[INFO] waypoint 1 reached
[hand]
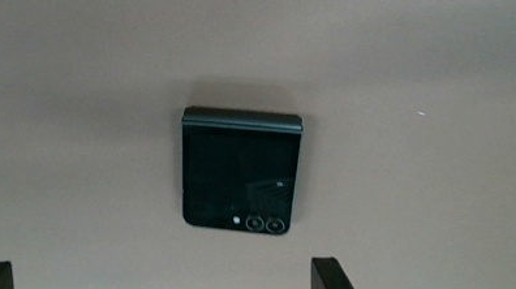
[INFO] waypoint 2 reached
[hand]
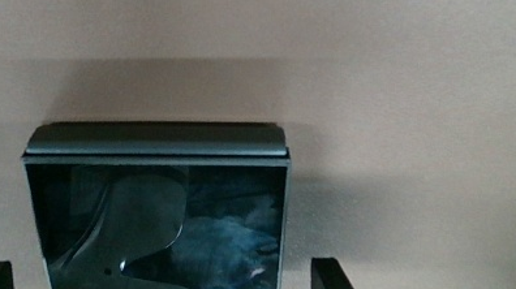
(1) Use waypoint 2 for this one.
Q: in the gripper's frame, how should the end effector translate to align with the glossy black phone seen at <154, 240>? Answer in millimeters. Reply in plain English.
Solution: Needs 1 millimeter to the left and 16 millimeters up to point at the glossy black phone seen at <154, 240>.
